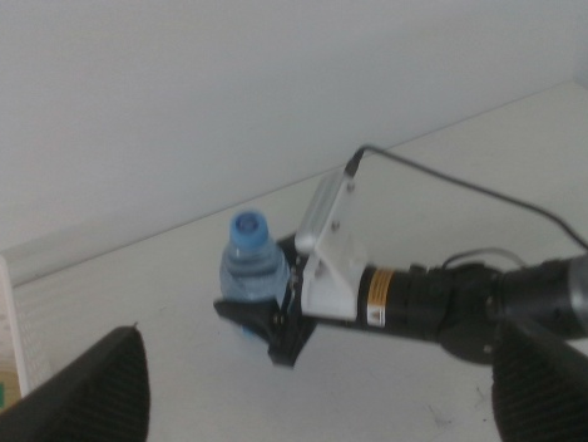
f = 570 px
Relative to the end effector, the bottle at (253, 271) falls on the left.
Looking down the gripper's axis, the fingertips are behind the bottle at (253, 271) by 32.9 centimeters.
